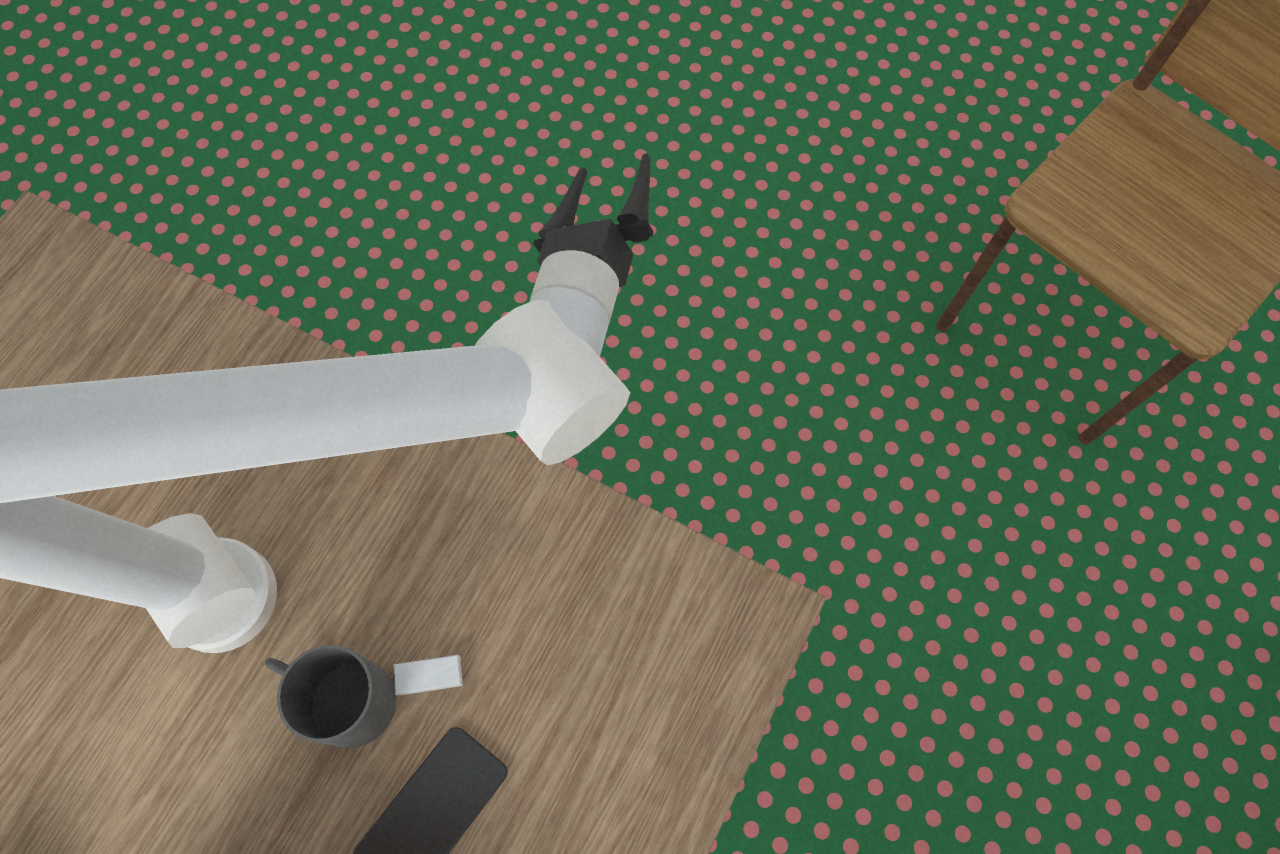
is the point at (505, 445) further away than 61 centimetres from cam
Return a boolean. True
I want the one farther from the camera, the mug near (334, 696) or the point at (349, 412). The mug near (334, 696)
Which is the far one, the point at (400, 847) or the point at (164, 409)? The point at (400, 847)
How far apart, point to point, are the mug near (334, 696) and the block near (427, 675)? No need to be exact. 10 centimetres
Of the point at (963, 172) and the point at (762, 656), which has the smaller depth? The point at (762, 656)
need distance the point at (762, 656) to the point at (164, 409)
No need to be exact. 65 centimetres
